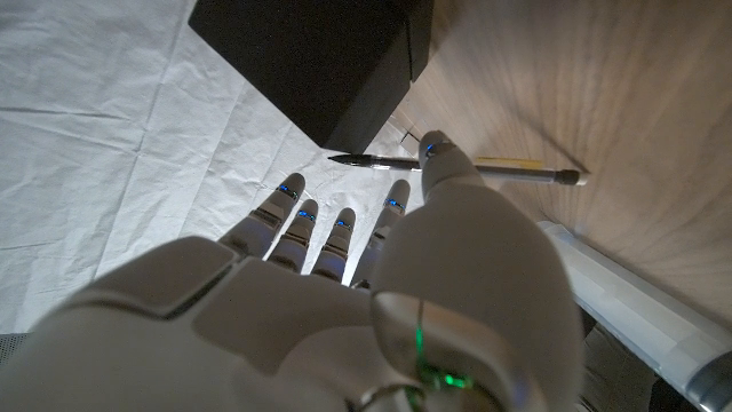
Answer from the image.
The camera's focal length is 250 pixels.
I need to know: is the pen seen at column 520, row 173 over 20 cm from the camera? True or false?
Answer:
false
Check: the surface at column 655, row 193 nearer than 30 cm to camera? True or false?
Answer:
true
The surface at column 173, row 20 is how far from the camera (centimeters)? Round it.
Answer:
roughly 37 cm
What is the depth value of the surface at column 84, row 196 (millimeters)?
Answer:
roughly 447 mm
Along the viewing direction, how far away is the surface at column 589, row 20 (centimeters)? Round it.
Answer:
roughly 7 cm
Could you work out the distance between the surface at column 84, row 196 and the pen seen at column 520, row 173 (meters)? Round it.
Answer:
roughly 0.65 m
